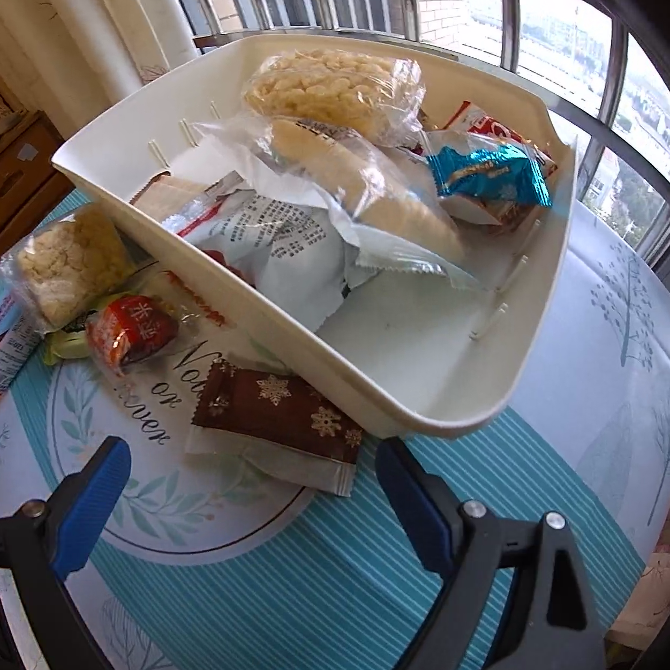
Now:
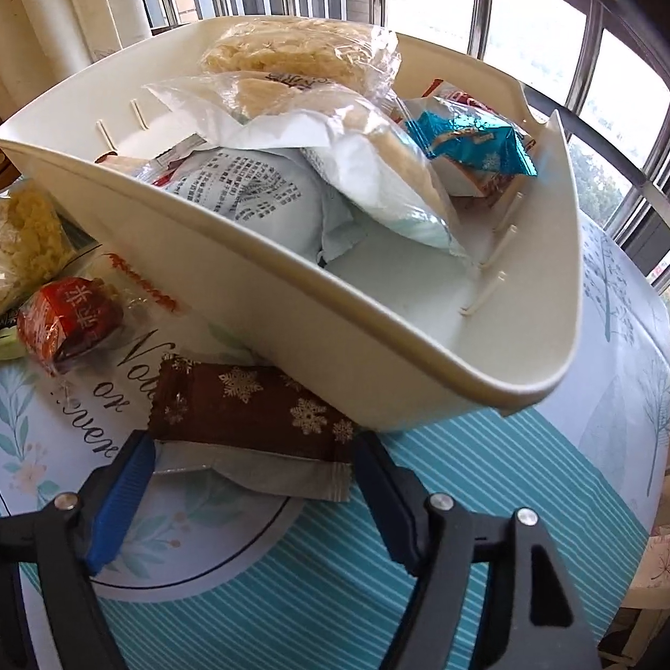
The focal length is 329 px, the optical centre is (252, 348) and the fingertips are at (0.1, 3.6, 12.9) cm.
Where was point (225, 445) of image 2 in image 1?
[256, 439]
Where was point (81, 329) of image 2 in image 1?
[143, 340]
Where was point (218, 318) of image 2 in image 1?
[256, 336]
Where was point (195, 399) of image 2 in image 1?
[235, 397]
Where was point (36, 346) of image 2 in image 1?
[104, 351]
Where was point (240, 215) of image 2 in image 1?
[274, 253]
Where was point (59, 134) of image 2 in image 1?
[114, 155]
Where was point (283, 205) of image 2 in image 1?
[310, 245]
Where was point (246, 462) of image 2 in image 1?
[269, 454]
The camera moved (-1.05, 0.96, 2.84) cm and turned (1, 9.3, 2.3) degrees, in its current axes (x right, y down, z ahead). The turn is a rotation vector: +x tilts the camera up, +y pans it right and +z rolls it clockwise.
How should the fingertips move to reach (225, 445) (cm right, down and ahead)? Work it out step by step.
Match in image 1: (256, 439)
Lens distortion: small
With the camera's turn undone = (256, 439) rotated by (-1, -9.3, -2.3) degrees = (206, 447)
Parallax in x = 206 - 225 = -19 px
Pixels from centre = 206 - 252 = -46 px
Depth = (focal length * move right - pixels from centre * move ahead) / parallax = (329 * (-1.05) - (-46) * 2.84) / (-19) = (-345.45 - (-130.64)) / (-19) = -214.81 / (-19) = 11.3 cm
Right of the camera = (x - centre x) * depth / focal length = (225 - 252) * 11.3 / 329 = -0.9 cm
Down from the camera = (y - centre y) * depth / focal length = (445 - 348) * 11.3 / 329 = 3.3 cm
From the fingertips = (right, down, depth) - fingertips = (-0.9, 3.3, 11.3) - (0.1, 3.6, 12.9) = (-1.0, -0.3, -1.6) cm
Is that point where the fingertips would close? yes
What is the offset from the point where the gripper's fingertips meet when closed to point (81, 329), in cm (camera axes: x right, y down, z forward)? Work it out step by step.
Match in image 1: (143, 340)
Lens distortion: too large to triangulate
Estimated depth ~ 12.8 cm
Right of the camera ~ -7.4 cm
Down from the camera ~ -0.8 cm
From the fingertips = (right, down, depth) - fingertips = (-7.4, -0.8, 12.8) - (0.1, 3.6, 12.9) = (-7.5, -4.4, -0.1) cm
Is that point where the fingertips would close? no
